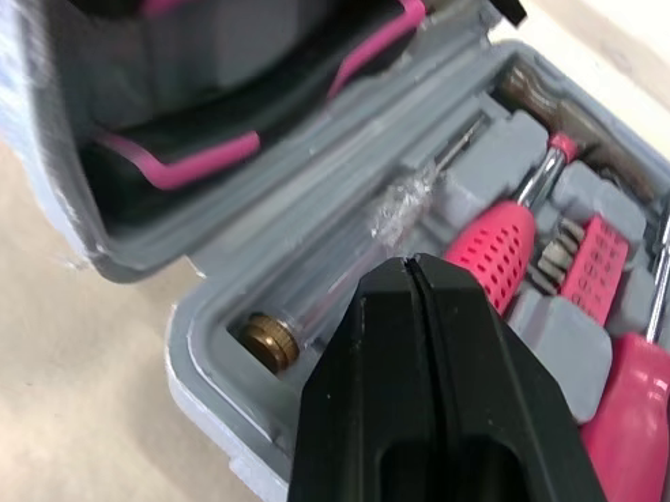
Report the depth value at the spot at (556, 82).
approx. 19.1 centimetres
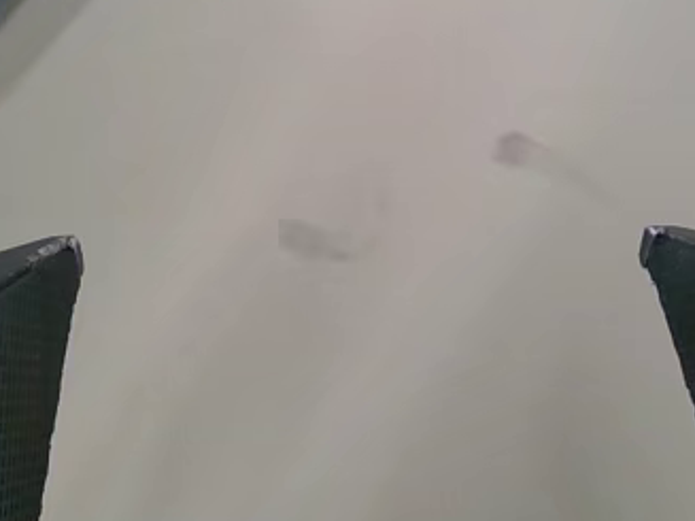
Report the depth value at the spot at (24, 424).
approx. 8.0 centimetres
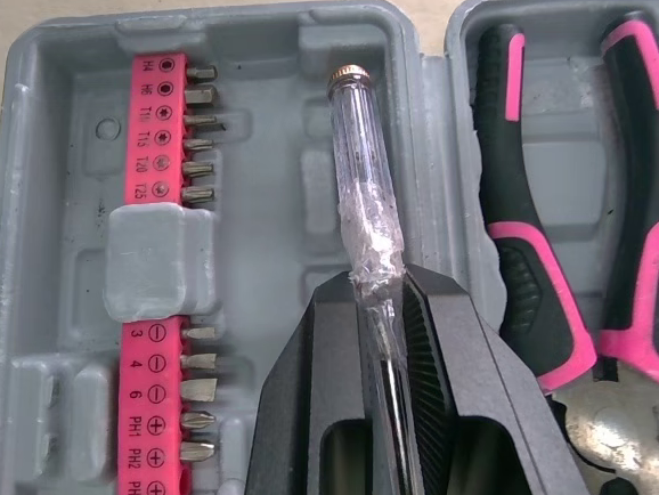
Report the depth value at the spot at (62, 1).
approx. 15.4 centimetres
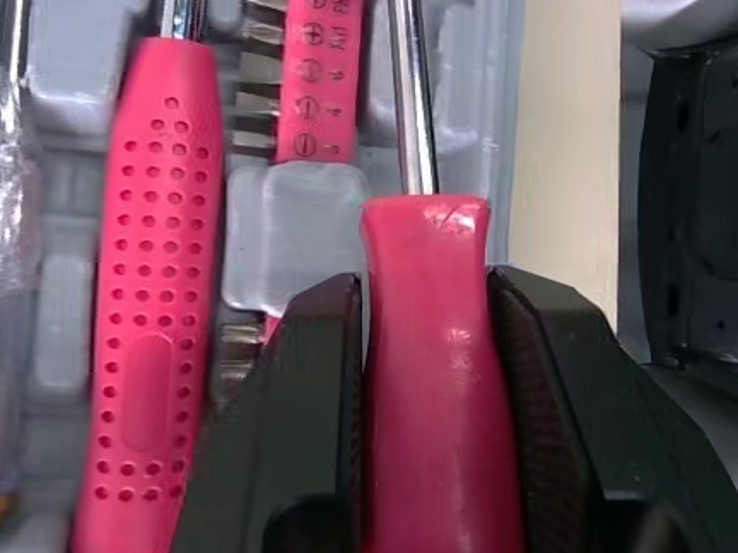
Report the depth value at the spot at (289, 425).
approx. 6.4 centimetres
